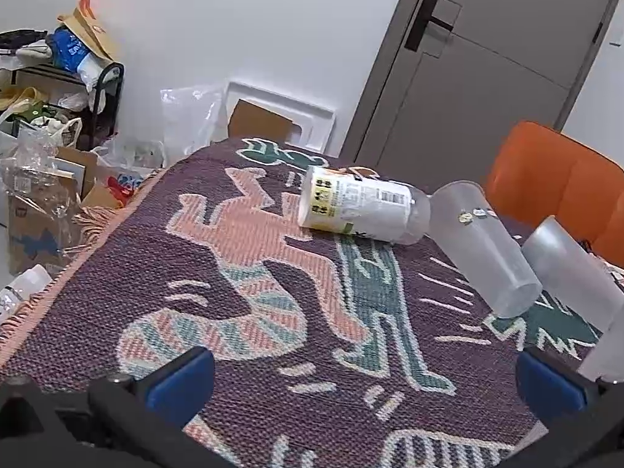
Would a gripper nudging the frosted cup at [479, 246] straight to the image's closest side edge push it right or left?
right
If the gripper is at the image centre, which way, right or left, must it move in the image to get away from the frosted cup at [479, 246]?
left
